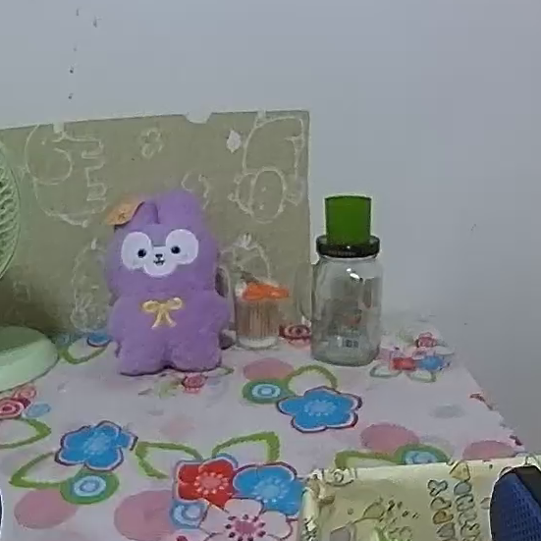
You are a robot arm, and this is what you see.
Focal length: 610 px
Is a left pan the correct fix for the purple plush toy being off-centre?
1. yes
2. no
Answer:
1
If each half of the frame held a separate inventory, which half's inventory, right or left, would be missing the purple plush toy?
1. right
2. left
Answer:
1
